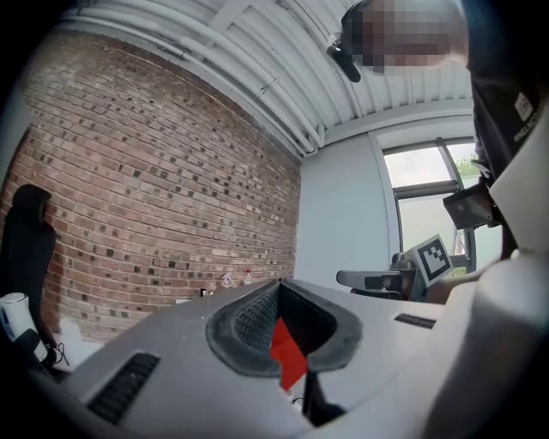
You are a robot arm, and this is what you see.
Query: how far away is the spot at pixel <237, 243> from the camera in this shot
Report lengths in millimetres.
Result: 1009 mm
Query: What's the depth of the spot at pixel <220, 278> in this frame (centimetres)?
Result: 86.3 cm
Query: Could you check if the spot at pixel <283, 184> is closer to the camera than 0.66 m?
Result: No
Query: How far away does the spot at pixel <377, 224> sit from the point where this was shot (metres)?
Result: 1.094 m
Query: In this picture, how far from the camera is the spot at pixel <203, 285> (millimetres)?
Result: 764 mm
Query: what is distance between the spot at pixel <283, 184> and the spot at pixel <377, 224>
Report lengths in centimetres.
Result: 111.2 cm
